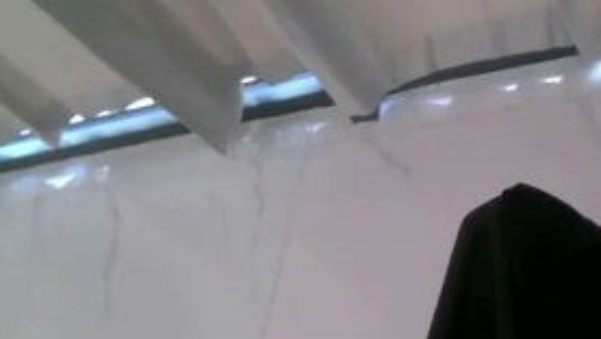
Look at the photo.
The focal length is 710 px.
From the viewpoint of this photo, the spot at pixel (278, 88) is 1.78 meters away.
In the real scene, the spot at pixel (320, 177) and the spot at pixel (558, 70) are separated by 0.58 meters, point to point.
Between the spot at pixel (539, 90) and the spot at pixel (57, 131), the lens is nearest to the spot at pixel (539, 90).
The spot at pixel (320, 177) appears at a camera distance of 1.63 meters.
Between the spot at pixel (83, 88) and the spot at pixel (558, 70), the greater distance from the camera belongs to the spot at pixel (83, 88).
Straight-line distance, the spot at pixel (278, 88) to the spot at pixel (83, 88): 0.51 meters.
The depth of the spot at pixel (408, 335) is 1.29 meters.
